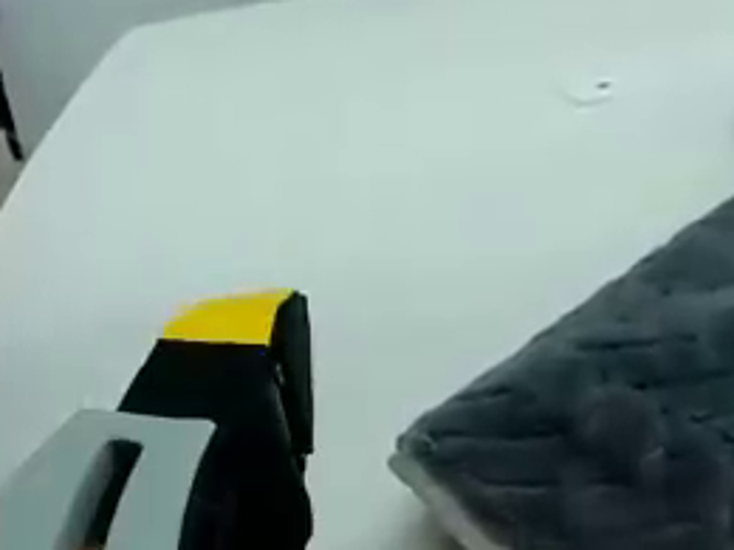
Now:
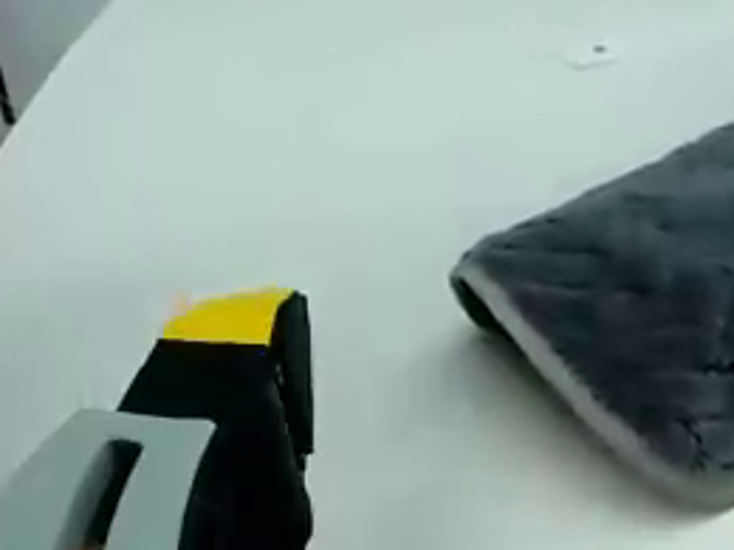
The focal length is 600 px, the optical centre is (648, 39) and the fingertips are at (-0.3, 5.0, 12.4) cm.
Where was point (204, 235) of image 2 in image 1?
[210, 276]
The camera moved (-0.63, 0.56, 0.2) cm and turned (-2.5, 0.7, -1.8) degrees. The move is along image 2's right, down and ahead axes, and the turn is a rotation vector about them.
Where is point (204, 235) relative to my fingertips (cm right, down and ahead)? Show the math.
In image 1: (210, 276)
Lens distortion: too large to triangulate
Depth by eye ≈ 21.1 cm
Right of the camera ≈ -20.7 cm
Down from the camera ≈ 9.1 cm
Offset = (right, down, depth) − fingertips = (-20.7, 9.1, 21.1) − (-0.3, 5.0, 12.4) = (-20.4, 4.1, 8.7) cm
Is that point where the fingertips would close? no
